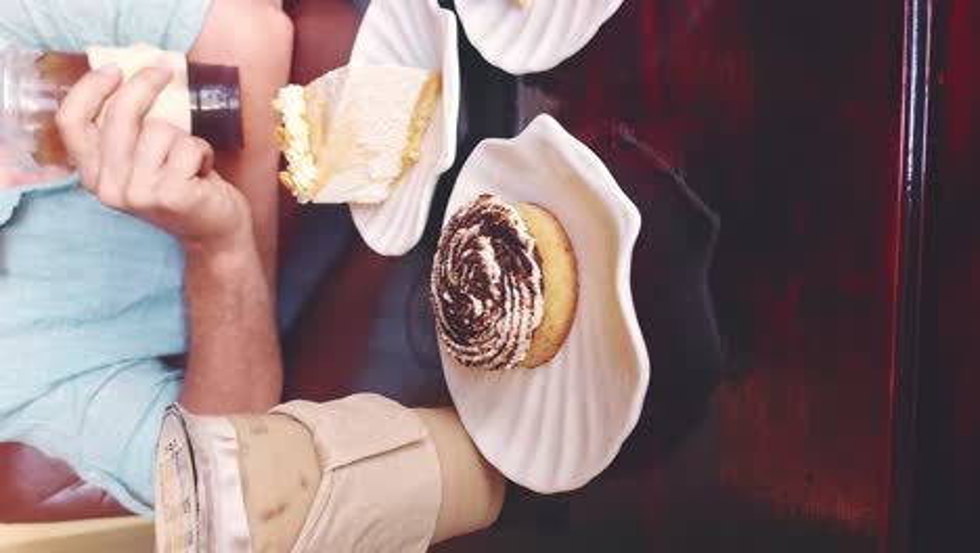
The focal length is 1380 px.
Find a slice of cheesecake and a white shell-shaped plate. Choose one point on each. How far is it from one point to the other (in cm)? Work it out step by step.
Slice of cheesecake: at (354, 130), depth ~ 72.5 cm
White shell-shaped plate: at (599, 338), depth ~ 60.5 cm
Difference in the image plane ~ 15.8 cm
Depth difference = 72.5 - 60.5 = 12.0 cm
Distance = sqrt(difference in the image plane**2 + depth difference**2) = sqrt(15.8**2 + 12.0**2) = 19.8 cm
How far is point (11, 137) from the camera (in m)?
0.78
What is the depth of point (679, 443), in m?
0.60
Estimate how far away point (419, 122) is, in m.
0.73
